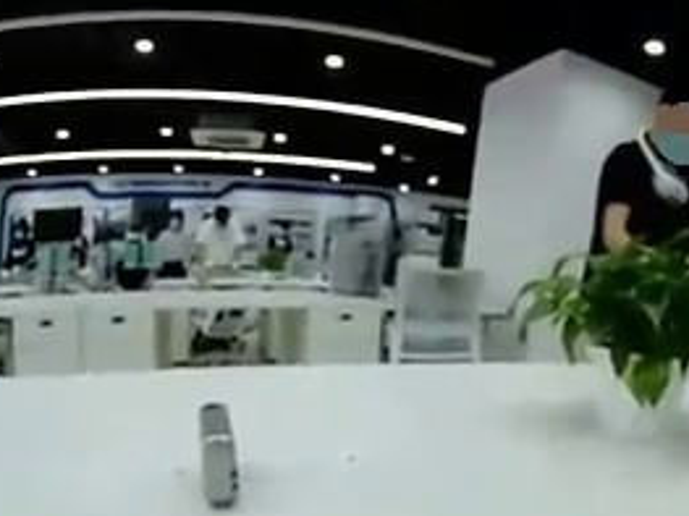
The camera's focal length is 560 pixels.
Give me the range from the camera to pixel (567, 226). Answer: 3.057 m
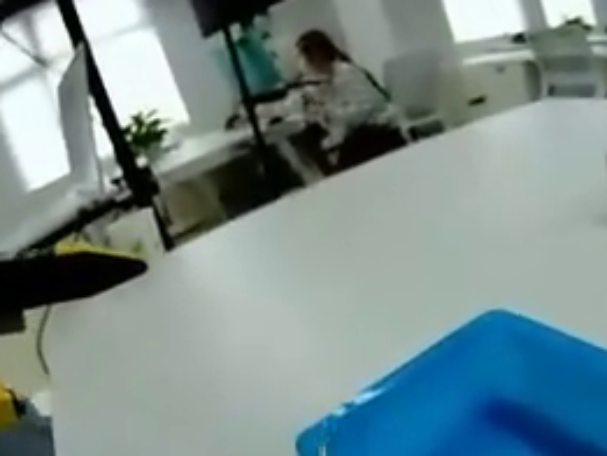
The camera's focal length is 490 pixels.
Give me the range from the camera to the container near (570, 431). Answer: 0.185 m
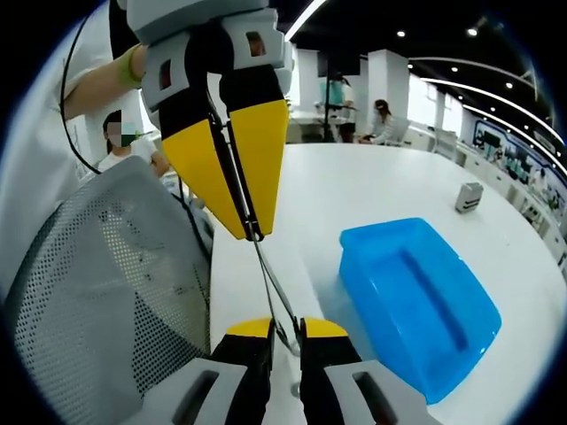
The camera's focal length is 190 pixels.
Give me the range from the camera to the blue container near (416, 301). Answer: 0.152 m
